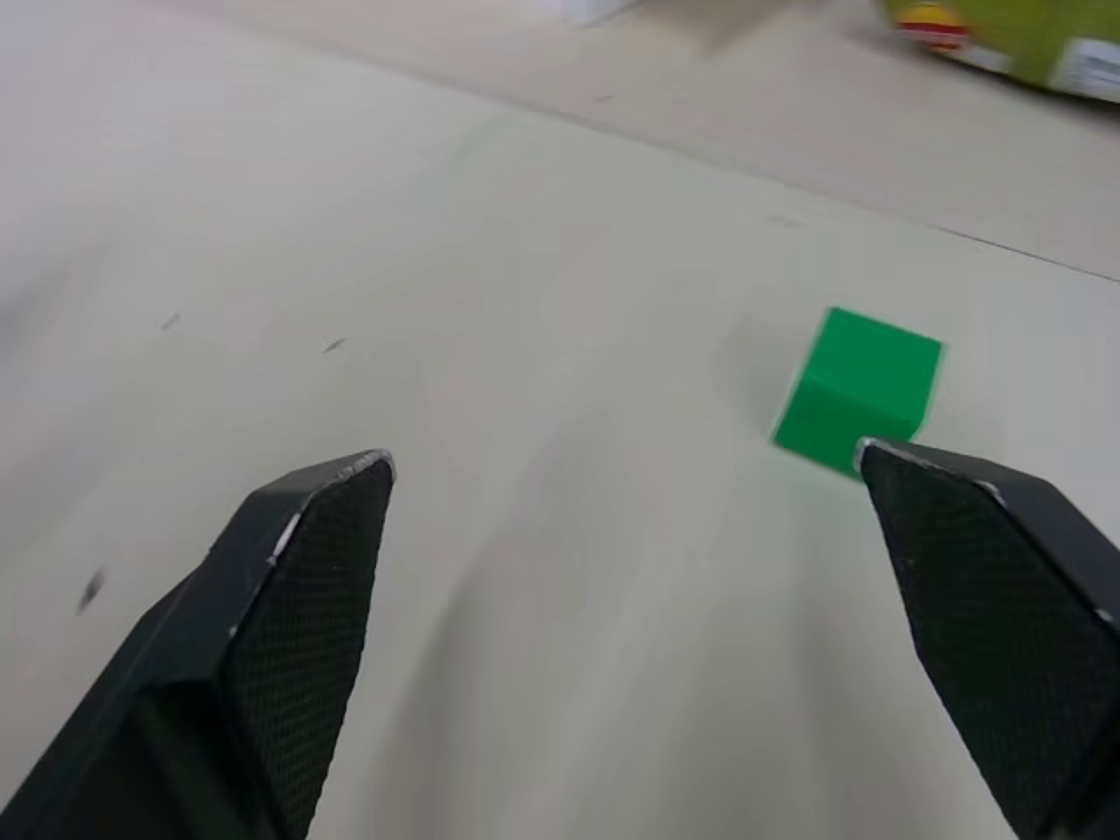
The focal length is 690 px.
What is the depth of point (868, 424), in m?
0.150
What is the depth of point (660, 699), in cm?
13.0
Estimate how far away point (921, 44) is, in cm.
34.8
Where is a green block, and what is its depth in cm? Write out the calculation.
Position in the image: (860, 389)
Endpoints: (801, 368), (922, 421)
Span in pixels = sqrt((922 - 801)**2 + (421 - 368)**2) = 132 px
Physical span ~ 2.7 cm
Distance from the camera = focal length * physical span / span in pixels = 690 * 2.7 / 132 = 14.1 cm
